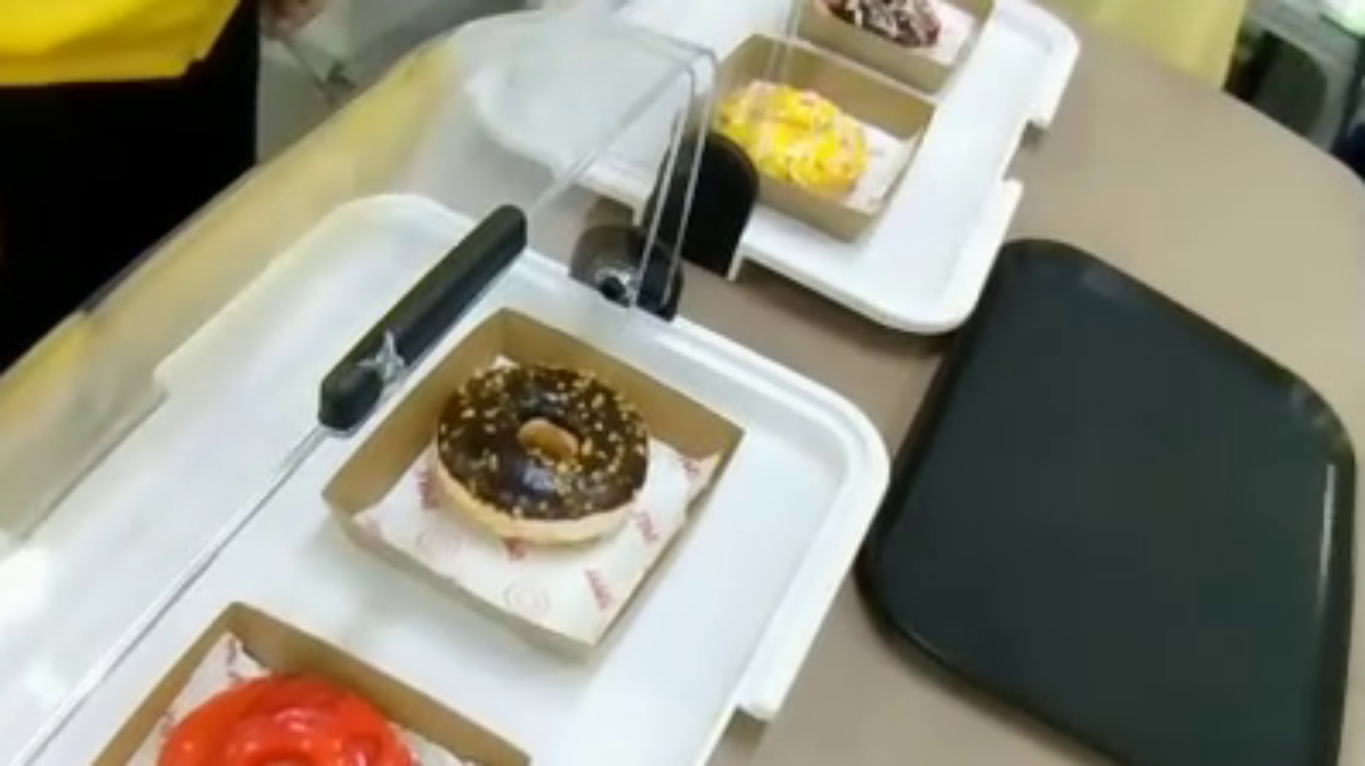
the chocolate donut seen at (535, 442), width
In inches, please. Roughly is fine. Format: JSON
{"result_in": 4}
